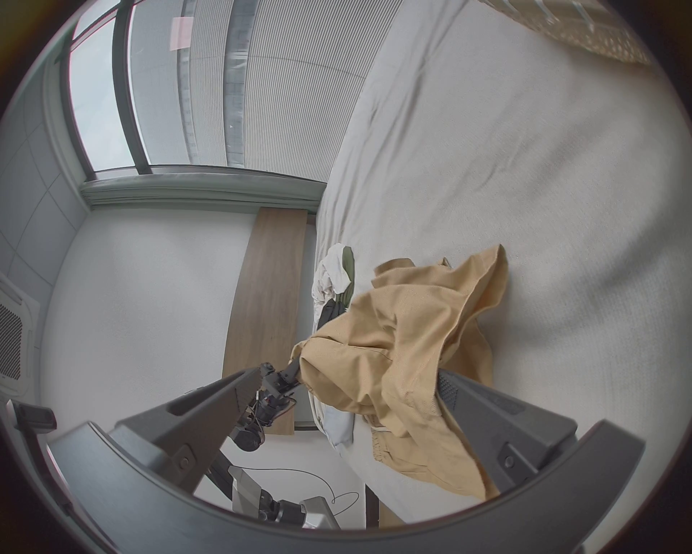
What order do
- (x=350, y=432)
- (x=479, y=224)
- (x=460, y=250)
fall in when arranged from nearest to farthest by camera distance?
(x=479, y=224) < (x=460, y=250) < (x=350, y=432)

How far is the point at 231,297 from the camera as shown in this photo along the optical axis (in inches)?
40.97

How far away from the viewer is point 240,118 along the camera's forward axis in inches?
33.54

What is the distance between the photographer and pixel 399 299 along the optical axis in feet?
0.555

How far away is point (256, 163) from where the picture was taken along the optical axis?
1150 millimetres

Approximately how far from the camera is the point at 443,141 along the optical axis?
20.6 cm

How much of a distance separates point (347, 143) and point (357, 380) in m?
0.950

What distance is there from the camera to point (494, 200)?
0.143 m

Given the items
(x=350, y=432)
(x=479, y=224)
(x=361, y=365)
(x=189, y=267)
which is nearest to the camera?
(x=479, y=224)

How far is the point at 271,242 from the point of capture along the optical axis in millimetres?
1228

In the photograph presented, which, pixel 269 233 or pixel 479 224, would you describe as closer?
pixel 479 224

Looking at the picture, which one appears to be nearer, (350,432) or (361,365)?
(361,365)

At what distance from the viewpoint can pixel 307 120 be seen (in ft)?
2.963

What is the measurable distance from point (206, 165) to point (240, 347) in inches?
53.22

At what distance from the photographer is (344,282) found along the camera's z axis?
0.540 metres

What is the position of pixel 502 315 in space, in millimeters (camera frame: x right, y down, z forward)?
(138, 33, 132)

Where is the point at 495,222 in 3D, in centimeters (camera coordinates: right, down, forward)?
(14.3, -5.3, 14.4)

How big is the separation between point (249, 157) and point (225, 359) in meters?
1.320

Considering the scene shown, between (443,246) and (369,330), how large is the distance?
0.158 metres

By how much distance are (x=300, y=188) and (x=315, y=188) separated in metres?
0.106

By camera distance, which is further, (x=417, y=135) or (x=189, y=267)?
(x=189, y=267)

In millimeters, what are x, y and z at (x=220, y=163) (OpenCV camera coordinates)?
(-944, -862, 1115)

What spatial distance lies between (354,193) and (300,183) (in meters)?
0.855
